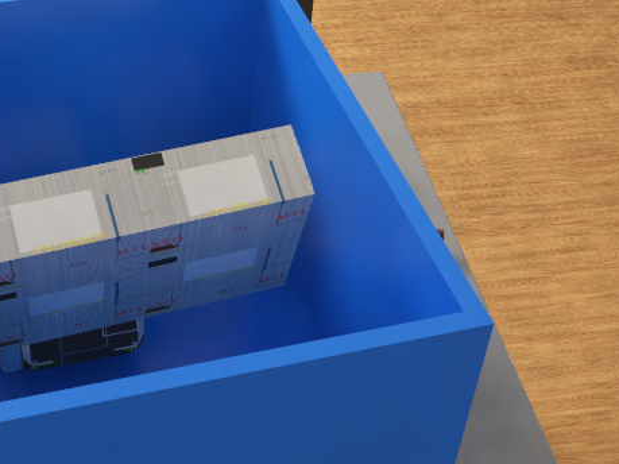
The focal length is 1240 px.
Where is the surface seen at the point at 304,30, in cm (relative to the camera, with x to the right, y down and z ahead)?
(-0.4, -14.7, 90.6)

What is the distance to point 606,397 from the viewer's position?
2074 millimetres

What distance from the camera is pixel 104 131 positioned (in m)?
1.014

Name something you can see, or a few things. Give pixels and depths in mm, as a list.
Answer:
- box [131, 236]: 756 mm

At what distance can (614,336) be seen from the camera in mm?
2178

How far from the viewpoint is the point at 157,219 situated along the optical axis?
2.489 ft

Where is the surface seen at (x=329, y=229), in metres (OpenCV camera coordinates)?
(0.015, -0.002, 0.910)

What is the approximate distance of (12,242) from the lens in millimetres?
738

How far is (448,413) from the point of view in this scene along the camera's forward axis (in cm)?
75.1

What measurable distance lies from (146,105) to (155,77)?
28 millimetres

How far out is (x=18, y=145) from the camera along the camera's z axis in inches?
39.10

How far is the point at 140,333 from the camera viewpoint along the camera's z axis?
913 millimetres
